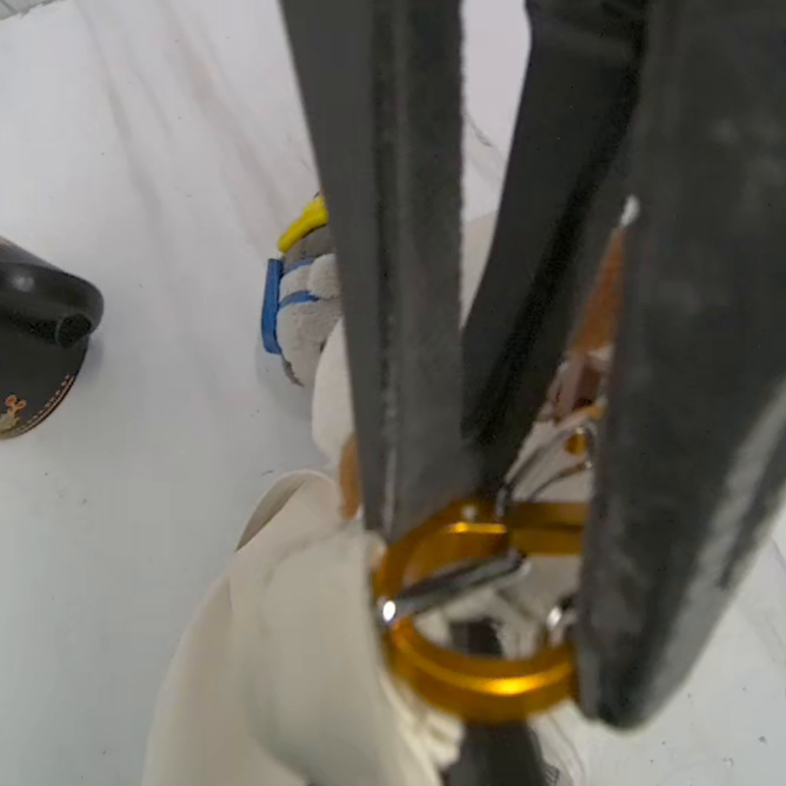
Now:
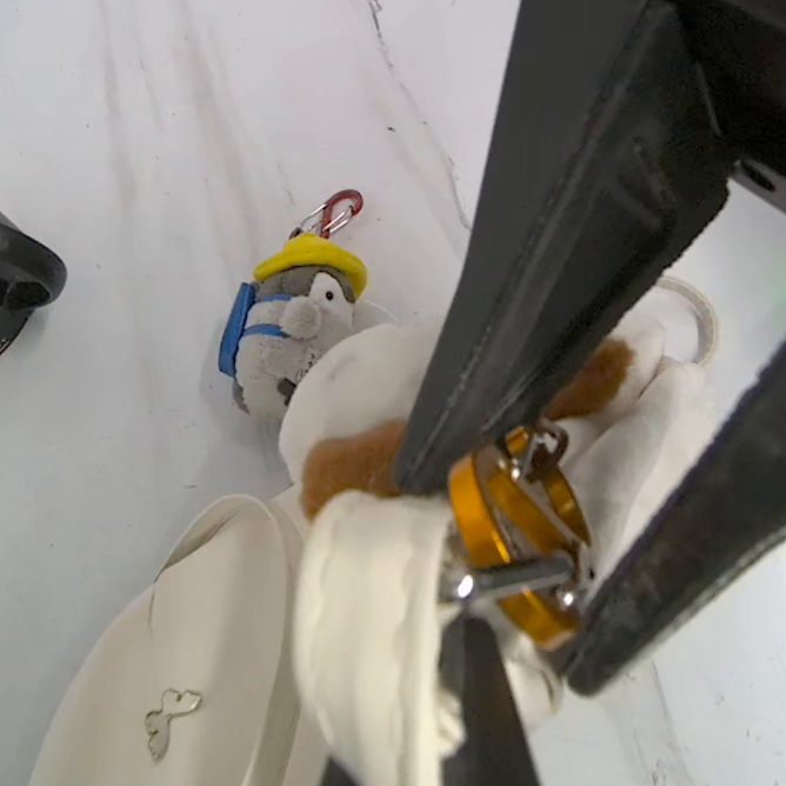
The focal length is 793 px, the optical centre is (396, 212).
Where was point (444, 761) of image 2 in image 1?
moved
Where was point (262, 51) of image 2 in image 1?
[251, 30]
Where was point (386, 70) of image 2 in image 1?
hidden
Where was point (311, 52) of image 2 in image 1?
hidden
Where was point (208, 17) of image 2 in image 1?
[193, 13]
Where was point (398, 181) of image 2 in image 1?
hidden
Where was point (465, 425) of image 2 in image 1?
moved
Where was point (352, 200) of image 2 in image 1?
hidden
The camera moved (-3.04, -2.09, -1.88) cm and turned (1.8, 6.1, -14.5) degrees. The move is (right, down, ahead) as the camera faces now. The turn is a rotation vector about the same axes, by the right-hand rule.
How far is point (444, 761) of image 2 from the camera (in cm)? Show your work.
Match in image 1: it moved, so can't triangulate
Estimated depth ≈ 7.2 cm
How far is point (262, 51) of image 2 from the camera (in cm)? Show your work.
Match in image 1: (251, 30)
Lens distortion: small, but non-square pixels can throw off triangulation
Estimated depth ≈ 52.4 cm
